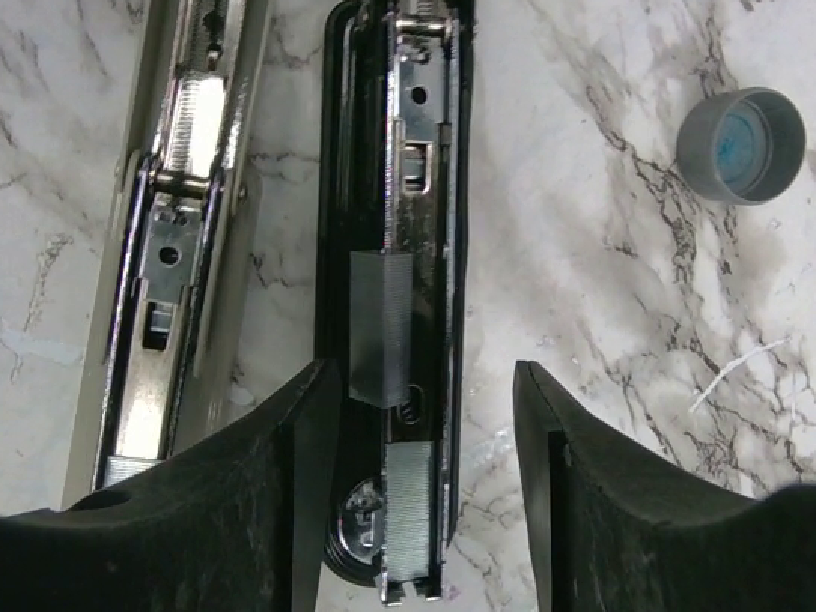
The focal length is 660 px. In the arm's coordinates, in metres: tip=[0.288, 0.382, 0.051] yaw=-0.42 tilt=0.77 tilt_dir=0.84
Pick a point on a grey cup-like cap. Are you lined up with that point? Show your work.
Grey cup-like cap: pixel (742, 136)
Where the gripper would land if lowered vertically: (426, 370)
Gap right in the image ≈ 0.105 m
Gap up in the image ≈ 0.057 m
Image right, in the arm's axes = (cos(yaw), sin(yaw)) = (cos(-0.42), sin(-0.42)) = (0.913, -0.408)
Image up, in the arm's axes = (-sin(yaw), cos(yaw)) = (0.408, 0.913)
Move = gap right × image right + gap up × image up = 0.105 × (0.913, -0.408) + 0.057 × (0.408, 0.913) = (0.119, 0.009) m
New position = tip + move = (0.288, 0.382) + (0.119, 0.009) = (0.407, 0.391) m
Length of the move = √(0.119² + 0.009²) = 0.119 m
Lined up (within 0.02 m)? 0.119 ≥ 0.02, so no
